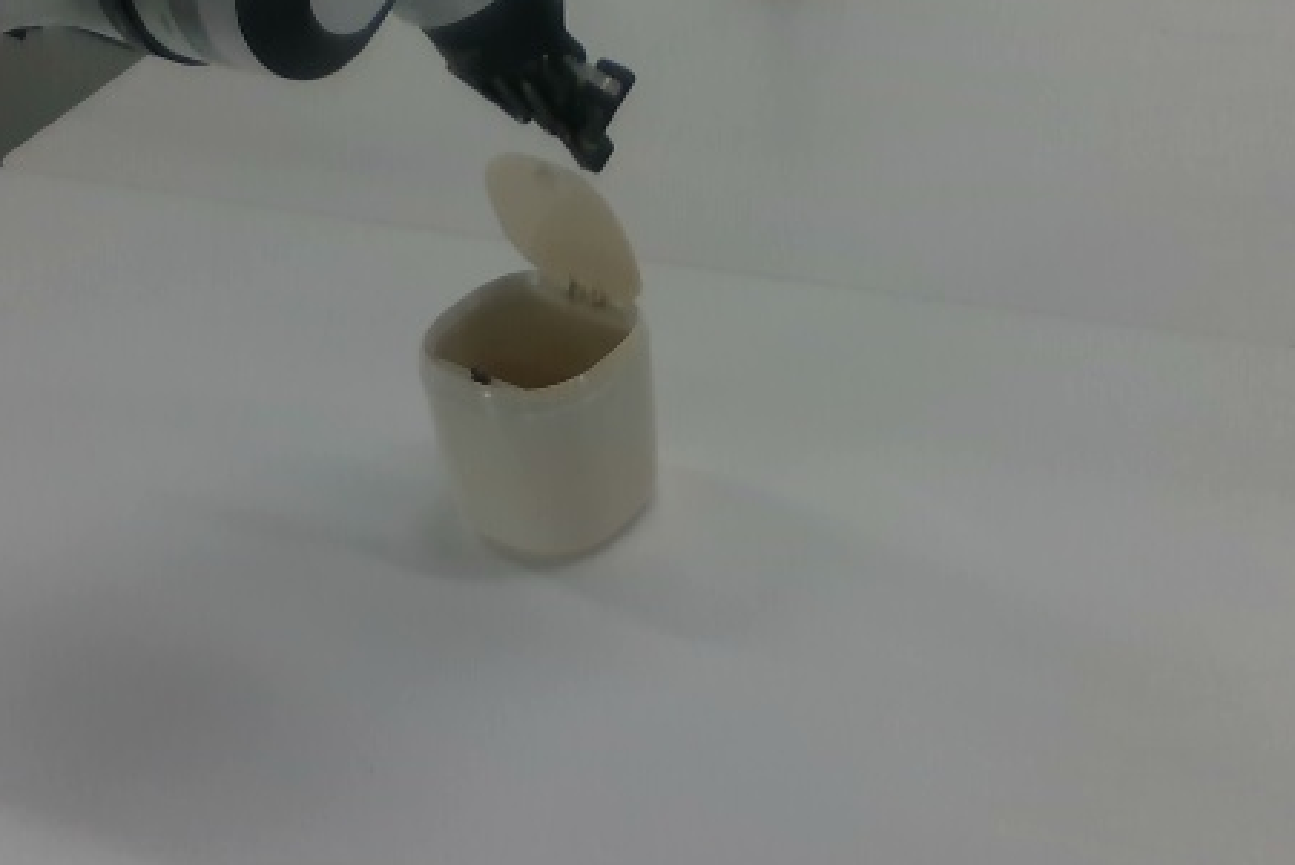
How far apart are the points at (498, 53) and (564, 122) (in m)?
0.09
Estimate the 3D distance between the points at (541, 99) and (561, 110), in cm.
2.2
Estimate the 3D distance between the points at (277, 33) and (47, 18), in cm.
12.4
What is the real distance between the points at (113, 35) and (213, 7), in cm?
9.3
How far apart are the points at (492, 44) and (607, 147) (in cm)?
14.5
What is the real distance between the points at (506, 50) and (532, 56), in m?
0.02
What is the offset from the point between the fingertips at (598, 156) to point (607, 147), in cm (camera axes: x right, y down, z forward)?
0.5, -0.3, -1.6
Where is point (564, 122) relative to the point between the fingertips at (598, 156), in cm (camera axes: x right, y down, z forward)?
-2.2, -1.3, -5.9
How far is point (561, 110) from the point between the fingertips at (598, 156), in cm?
7.2
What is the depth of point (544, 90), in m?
0.97
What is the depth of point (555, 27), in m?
0.93
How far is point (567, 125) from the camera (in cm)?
99.9
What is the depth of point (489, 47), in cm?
91.4
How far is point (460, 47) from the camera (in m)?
0.92
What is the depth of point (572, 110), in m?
1.01
